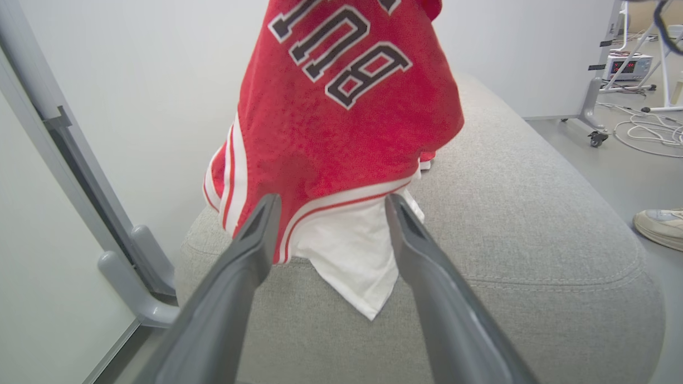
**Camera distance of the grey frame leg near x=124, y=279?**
53.3 cm

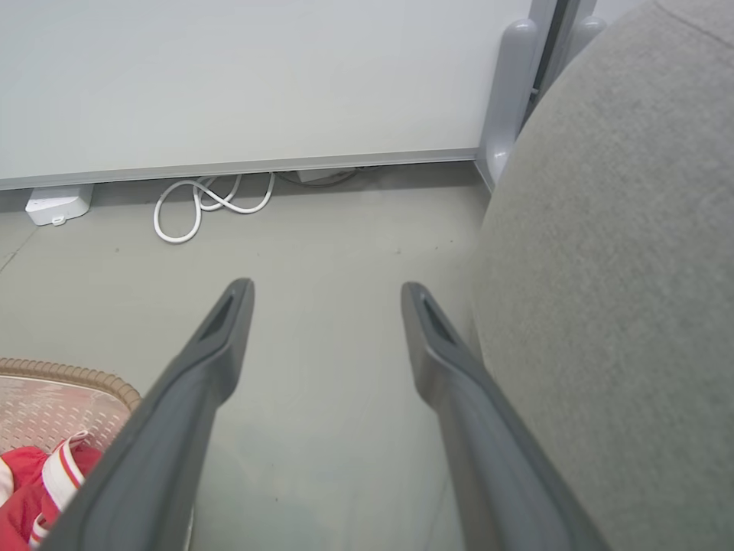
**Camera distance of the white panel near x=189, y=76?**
45.1 cm

